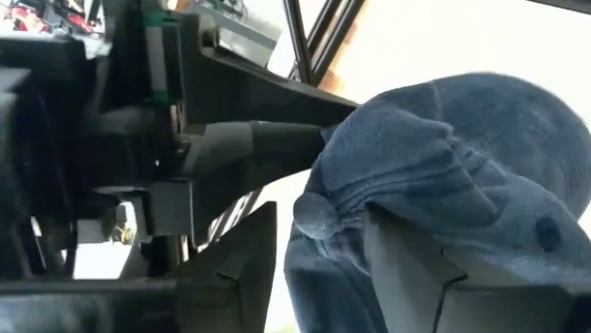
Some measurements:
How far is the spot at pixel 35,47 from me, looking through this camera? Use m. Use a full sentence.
The spot at pixel 35,47 is at a depth of 0.079 m.

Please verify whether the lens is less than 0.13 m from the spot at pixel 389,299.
Yes.

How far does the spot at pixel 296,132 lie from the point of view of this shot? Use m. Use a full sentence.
Along the camera's viewing axis, the spot at pixel 296,132 is 0.119 m out.

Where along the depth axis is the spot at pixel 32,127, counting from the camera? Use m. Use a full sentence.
The spot at pixel 32,127 is at a depth of 0.075 m.

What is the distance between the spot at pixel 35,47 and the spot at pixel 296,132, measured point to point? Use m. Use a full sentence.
The distance from the spot at pixel 35,47 to the spot at pixel 296,132 is 0.080 m.

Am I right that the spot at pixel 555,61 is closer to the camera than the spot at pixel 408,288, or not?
No.

